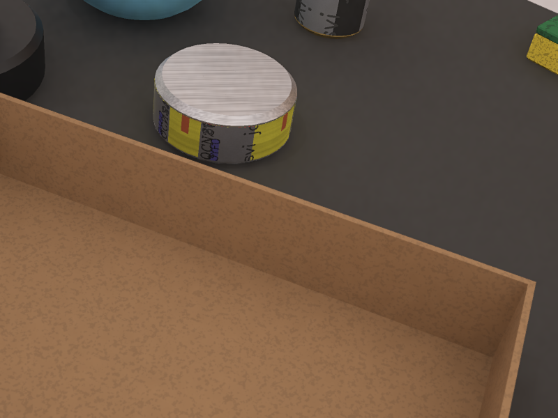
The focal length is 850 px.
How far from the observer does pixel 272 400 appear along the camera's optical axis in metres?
0.376

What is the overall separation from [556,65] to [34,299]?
419 mm

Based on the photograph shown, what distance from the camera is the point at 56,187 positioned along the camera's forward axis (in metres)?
0.453

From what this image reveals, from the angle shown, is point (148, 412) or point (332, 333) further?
point (332, 333)

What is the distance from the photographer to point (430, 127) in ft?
1.830

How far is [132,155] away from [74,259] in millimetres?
59

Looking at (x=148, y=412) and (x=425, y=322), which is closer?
(x=148, y=412)

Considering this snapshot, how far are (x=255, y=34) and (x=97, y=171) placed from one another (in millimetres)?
225

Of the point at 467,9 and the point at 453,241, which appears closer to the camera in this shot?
the point at 453,241

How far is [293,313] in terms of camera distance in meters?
0.416

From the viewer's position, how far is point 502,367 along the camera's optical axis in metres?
0.363

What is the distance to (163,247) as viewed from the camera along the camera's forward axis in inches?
17.22

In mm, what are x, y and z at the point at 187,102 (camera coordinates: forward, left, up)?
(481, 51, 60)

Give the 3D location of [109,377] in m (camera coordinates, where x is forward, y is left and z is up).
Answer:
(0.373, 0.074, -0.074)

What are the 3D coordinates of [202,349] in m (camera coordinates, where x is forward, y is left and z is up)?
(0.392, 0.035, -0.064)

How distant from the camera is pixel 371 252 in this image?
1.313 feet

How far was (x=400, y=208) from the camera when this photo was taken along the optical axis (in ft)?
1.614

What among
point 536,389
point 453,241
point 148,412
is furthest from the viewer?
point 453,241

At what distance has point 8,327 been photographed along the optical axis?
0.386 m

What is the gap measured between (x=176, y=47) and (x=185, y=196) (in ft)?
0.650

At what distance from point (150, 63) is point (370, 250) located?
9.54 inches

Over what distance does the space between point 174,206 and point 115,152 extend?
1.55 inches

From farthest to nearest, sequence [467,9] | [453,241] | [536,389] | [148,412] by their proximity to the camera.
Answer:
[467,9] → [453,241] → [536,389] → [148,412]
